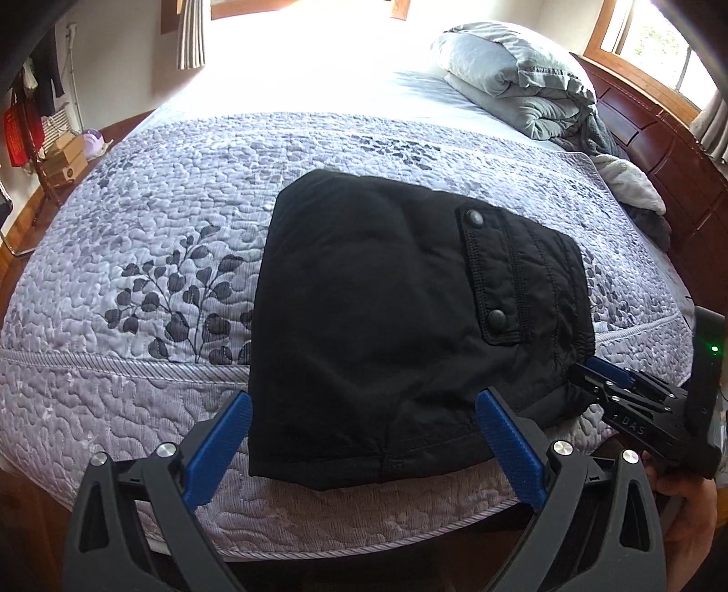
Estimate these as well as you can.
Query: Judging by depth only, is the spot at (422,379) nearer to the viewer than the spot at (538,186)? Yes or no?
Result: yes
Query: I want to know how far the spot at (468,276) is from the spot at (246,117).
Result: Straight line: 66.3 cm.
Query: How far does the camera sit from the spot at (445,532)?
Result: The spot at (445,532) sits about 16.9 cm away.
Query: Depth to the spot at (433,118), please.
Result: 66.8 cm from the camera.
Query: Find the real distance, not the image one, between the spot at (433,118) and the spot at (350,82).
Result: That's roughly 42.3 cm.
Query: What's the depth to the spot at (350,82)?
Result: The camera is 80.8 cm from the spot at (350,82).
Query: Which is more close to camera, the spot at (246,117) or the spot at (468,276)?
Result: The spot at (468,276) is nearer the lens.
